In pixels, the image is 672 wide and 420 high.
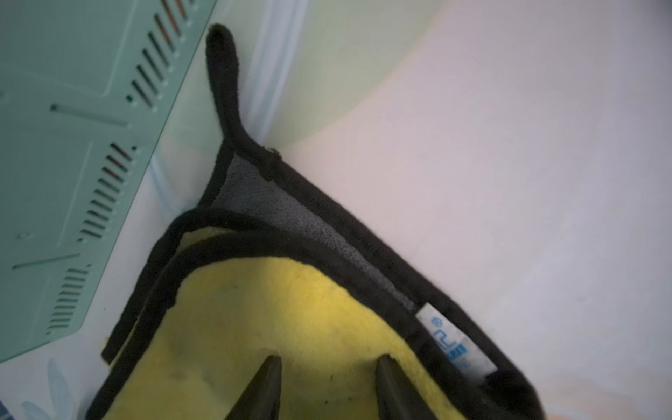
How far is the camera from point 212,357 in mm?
103

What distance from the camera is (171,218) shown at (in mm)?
125

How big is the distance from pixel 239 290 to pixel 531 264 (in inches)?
4.21

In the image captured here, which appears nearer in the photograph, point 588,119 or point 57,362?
point 588,119

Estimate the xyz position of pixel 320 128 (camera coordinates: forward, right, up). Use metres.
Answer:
(0.093, -0.004, 0.034)

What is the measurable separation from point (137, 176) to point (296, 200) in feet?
0.29

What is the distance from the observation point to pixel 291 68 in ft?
0.31

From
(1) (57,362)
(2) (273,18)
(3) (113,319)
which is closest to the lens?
(2) (273,18)

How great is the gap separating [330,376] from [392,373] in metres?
0.02

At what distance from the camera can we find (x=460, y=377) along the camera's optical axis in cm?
7.8

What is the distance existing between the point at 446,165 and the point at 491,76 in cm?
2.8

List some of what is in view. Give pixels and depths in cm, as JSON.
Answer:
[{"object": "dishcloth", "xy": [254, 319], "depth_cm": 9.5}, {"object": "green file organizer", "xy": [54, 163], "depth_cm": 9.1}]

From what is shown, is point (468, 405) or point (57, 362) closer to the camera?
point (468, 405)

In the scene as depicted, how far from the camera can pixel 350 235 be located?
92 millimetres

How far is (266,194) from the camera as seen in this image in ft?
0.34

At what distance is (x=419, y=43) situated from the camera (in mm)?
78

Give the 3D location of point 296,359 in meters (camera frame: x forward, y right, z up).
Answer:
(0.091, -0.013, -0.050)

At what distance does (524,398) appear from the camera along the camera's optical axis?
3.19 inches
